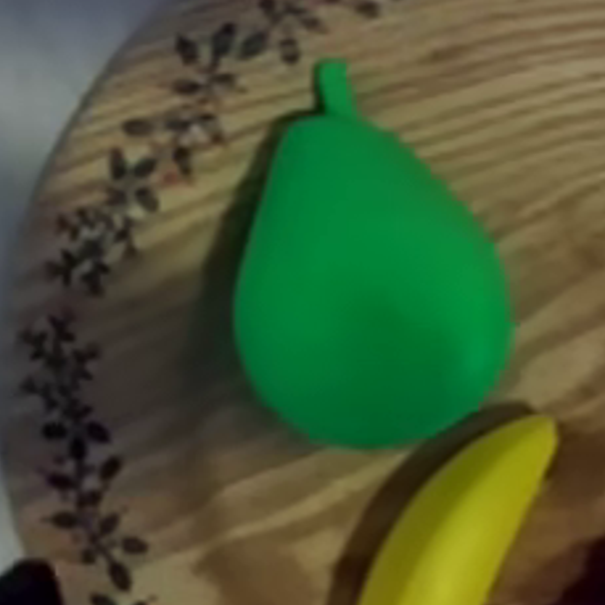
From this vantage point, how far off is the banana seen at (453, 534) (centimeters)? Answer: About 28.4 centimeters
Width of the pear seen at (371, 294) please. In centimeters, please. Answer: About 6.8 centimeters
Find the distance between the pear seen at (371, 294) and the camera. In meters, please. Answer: About 0.241 meters
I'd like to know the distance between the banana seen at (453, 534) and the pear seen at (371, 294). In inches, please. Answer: About 3.1 inches
